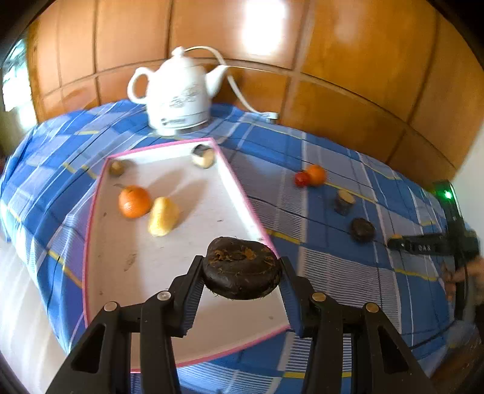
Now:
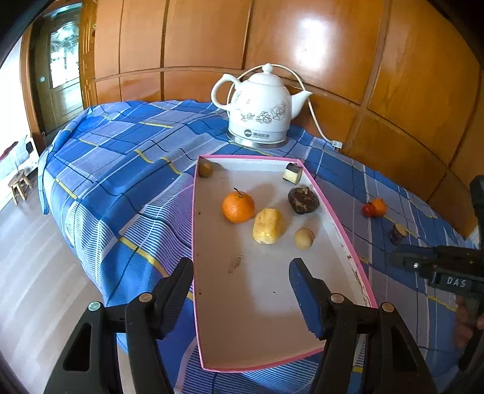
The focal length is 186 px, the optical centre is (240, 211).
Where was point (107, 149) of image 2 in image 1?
[46, 167]
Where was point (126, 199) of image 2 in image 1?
[50, 213]
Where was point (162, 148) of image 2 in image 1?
[85, 156]
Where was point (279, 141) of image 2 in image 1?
[199, 122]
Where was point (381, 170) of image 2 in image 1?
[327, 135]
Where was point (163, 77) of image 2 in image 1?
[98, 82]
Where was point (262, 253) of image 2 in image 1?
[157, 246]
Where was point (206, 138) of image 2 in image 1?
[126, 136]
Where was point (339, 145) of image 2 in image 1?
[274, 116]
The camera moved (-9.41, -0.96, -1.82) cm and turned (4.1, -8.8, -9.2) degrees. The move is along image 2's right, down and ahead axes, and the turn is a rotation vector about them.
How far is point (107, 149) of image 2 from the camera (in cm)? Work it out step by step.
Match in image 1: (46, 167)
Lens distortion: too large to triangulate
Depth by eye ≈ 36.1 cm
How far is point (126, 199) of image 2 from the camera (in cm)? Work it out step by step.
Match in image 1: (50, 213)
Lens distortion: too large to triangulate
Depth by eye ≈ 22.8 cm
